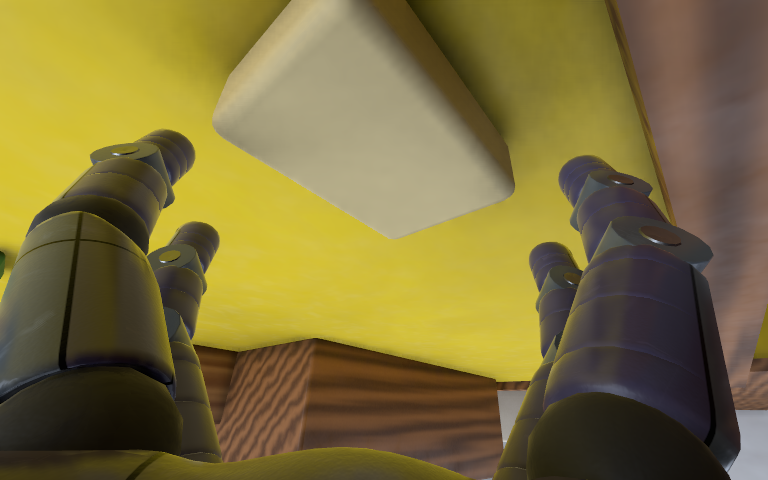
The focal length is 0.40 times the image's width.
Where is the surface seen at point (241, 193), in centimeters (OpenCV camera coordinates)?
(-10.8, -3.5, 24.7)

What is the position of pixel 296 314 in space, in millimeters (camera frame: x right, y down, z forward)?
(-147, 125, 547)

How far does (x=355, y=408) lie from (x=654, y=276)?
76.1cm

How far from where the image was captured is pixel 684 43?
4.29 inches

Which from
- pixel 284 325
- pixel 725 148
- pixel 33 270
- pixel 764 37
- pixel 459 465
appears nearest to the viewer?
pixel 33 270

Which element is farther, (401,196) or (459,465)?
(459,465)

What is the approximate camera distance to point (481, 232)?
28.3 cm

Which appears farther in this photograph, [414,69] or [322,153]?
[322,153]

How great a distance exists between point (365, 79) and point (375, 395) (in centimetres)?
78.6

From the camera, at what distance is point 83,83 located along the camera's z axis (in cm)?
16.8

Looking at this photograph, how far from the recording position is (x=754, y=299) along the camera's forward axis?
0.31 m

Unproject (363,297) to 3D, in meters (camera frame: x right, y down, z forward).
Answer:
(-0.028, 0.080, 0.453)

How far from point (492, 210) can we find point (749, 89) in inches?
5.70

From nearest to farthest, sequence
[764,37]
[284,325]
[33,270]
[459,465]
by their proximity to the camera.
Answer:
1. [33,270]
2. [764,37]
3. [284,325]
4. [459,465]

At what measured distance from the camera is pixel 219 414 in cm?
84.0

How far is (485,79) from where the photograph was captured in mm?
156

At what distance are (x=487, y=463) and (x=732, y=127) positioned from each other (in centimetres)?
118.2

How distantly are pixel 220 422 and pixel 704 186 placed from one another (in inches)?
40.08

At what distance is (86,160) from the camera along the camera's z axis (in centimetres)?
22.1

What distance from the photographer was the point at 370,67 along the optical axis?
0.363 ft

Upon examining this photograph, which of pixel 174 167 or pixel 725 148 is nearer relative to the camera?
pixel 174 167

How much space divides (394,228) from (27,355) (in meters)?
0.17

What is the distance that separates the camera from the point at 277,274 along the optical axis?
391 mm
